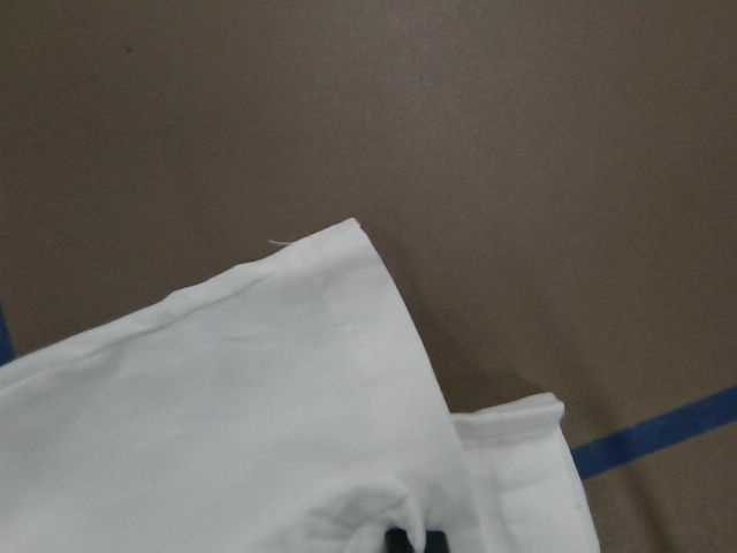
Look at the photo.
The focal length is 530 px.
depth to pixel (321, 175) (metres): 0.18
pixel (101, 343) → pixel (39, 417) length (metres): 0.03
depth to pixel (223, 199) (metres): 0.18
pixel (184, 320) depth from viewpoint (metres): 0.17
